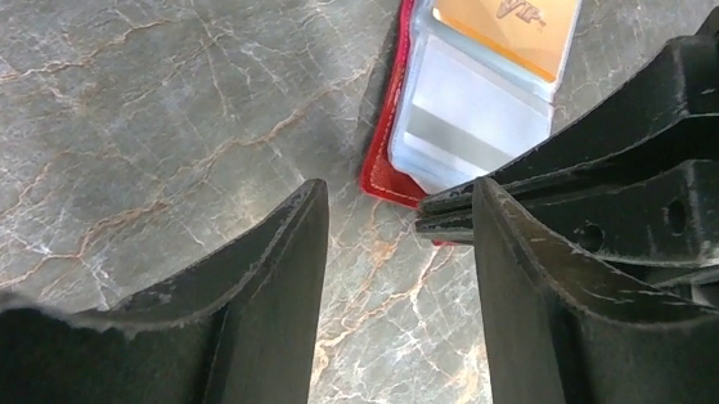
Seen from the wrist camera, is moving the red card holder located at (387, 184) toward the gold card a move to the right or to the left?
right

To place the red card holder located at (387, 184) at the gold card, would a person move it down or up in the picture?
up

